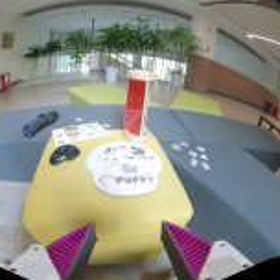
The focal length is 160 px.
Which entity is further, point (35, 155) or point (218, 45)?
point (218, 45)

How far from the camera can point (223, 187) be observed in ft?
1.666

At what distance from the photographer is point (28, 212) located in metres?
0.275

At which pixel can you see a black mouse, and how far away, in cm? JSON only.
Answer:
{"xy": [63, 155], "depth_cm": 43.8}

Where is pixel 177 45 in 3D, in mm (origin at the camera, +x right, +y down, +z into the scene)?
(1071, -2611, 3742)

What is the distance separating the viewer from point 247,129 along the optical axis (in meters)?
1.137

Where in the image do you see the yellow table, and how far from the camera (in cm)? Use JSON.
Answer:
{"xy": [104, 205], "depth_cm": 33.5}

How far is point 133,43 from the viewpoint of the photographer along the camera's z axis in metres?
3.453

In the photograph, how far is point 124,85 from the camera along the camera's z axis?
3.584m

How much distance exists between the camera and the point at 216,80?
181.88 inches

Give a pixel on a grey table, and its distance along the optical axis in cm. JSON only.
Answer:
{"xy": [11, 138], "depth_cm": 61.0}

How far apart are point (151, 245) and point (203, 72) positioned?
5.027 metres

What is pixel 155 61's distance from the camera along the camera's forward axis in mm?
4515

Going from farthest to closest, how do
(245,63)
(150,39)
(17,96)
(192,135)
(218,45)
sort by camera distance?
(245,63) → (218,45) → (150,39) → (17,96) → (192,135)

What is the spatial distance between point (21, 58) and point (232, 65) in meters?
7.602

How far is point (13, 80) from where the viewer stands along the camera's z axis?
394.1 cm

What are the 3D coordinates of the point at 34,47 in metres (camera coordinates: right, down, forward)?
(-3.772, -3.693, 4.230)

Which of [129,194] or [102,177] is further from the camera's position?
[102,177]

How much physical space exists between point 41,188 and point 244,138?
1.157m

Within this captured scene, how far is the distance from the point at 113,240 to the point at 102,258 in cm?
16.0
